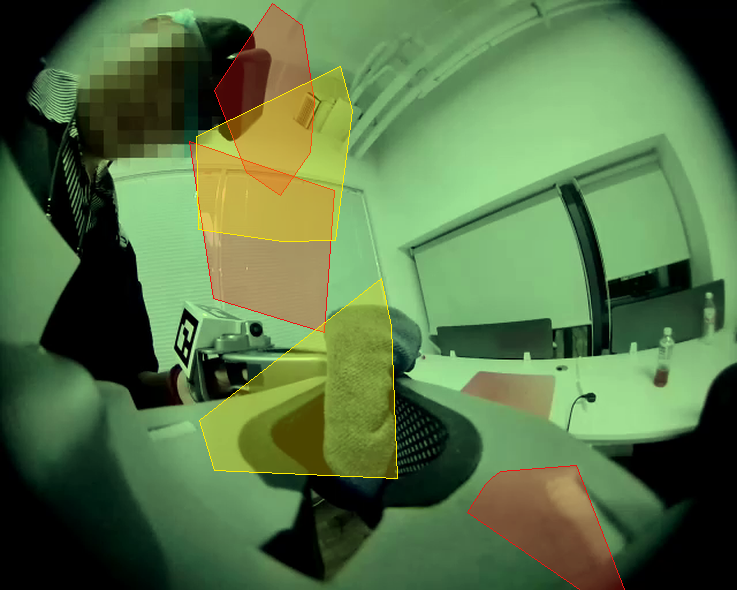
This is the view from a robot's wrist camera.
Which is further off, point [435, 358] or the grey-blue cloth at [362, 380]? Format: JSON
{"answer": "point [435, 358]"}

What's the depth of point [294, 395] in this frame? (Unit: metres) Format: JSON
{"answer_m": 0.07}

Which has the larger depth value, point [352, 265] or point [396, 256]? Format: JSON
{"answer": "point [396, 256]"}

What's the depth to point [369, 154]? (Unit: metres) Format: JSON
{"answer_m": 1.69}

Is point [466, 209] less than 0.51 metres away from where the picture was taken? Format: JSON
{"answer": false}

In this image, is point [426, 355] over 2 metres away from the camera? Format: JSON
{"answer": false}

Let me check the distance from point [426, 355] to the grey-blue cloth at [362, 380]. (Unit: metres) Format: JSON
{"answer_m": 1.51}

